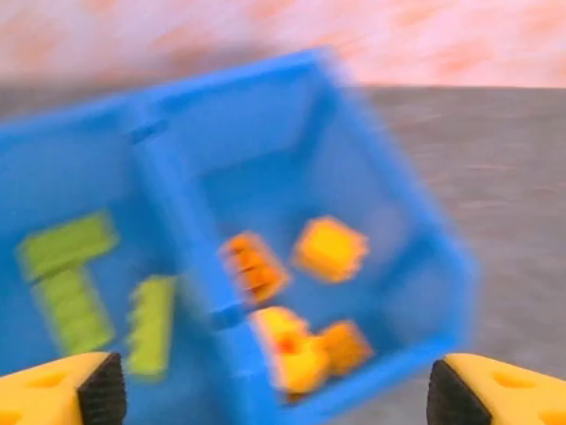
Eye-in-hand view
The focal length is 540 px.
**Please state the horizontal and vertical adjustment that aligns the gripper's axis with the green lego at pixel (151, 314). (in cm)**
It's 8.5 centimeters to the left and 16.7 centimeters down in the gripper's frame.

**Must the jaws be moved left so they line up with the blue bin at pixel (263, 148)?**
yes

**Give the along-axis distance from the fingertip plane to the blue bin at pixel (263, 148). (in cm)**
37.4 centimeters more.

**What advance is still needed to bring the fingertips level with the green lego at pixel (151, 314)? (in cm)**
Roughly 21.6 centimeters.

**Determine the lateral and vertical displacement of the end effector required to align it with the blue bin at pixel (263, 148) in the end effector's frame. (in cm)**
The in-plane displacement from the gripper axis to the blue bin at pixel (263, 148) amounts to 1.3 centimeters to the left and 11.1 centimeters down.

